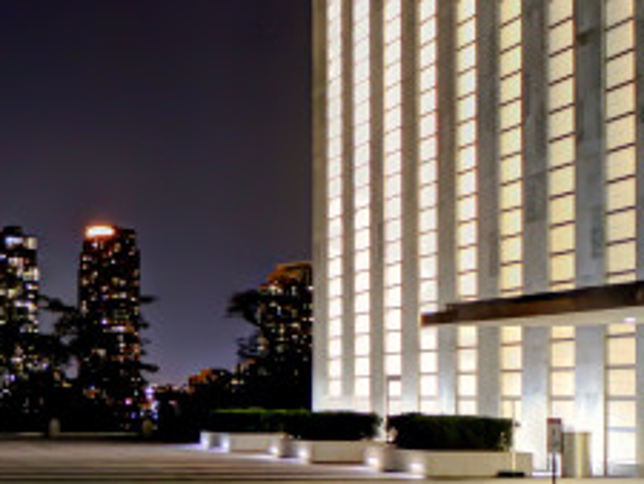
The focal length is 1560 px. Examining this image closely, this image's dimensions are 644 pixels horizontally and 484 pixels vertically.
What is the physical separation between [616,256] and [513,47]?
8437 millimetres

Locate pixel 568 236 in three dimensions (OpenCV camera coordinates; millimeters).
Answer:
(5870, -120, 38912)

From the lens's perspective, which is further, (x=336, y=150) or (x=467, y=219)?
(x=336, y=150)

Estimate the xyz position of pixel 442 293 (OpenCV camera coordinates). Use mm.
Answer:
(3388, 1486, 45558)

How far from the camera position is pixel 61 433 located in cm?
6292

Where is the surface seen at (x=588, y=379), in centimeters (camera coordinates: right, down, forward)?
(603, 316, 3683)

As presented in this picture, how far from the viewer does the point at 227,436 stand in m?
49.1

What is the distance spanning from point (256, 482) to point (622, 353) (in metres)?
9.36

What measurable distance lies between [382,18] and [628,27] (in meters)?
17.1

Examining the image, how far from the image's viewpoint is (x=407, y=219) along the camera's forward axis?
4880 cm

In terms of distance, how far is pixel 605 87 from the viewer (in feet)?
121

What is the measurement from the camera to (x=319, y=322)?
57.5m

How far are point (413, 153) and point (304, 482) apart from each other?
18754mm

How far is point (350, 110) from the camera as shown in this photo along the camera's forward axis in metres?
54.8

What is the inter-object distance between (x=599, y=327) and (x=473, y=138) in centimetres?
954

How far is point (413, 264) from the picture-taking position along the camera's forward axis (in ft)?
158

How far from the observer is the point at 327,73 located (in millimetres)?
57813

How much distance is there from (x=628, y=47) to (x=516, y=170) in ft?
21.2

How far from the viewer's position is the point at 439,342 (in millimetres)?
45722
